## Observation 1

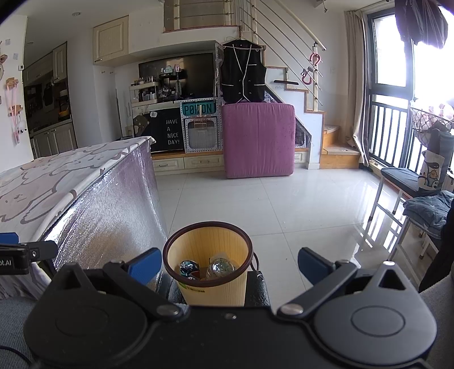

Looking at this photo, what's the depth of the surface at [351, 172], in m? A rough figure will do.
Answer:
2.3
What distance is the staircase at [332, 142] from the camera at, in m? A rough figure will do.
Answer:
2.6
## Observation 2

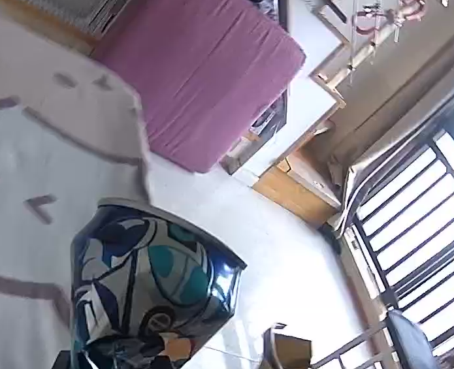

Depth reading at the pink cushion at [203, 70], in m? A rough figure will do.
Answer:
1.9
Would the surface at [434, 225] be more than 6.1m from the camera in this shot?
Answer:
no
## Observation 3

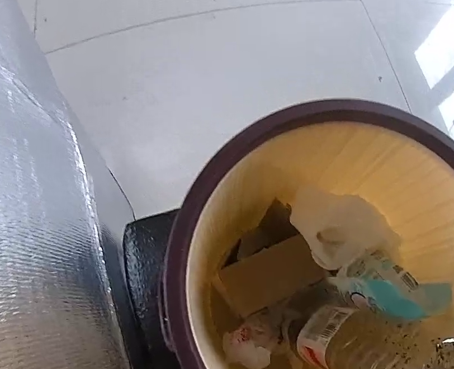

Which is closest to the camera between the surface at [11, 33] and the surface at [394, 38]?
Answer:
surface at [11, 33]
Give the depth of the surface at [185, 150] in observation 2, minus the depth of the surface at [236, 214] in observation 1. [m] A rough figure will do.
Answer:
0.5
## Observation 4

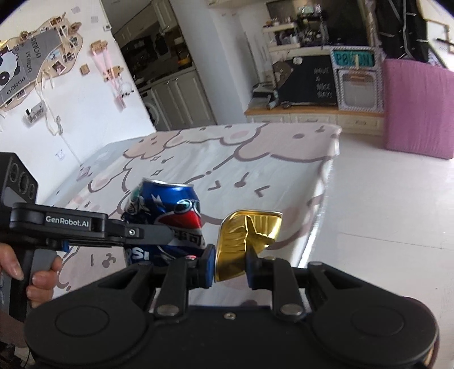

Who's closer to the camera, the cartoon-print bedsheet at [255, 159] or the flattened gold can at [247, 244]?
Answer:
flattened gold can
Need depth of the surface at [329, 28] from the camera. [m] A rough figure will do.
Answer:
1.4
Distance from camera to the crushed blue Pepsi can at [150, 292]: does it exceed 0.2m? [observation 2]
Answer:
no
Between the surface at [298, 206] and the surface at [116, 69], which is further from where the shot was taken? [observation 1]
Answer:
surface at [116, 69]
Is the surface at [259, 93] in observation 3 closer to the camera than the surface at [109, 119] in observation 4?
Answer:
yes
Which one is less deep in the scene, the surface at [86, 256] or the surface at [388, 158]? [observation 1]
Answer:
surface at [86, 256]
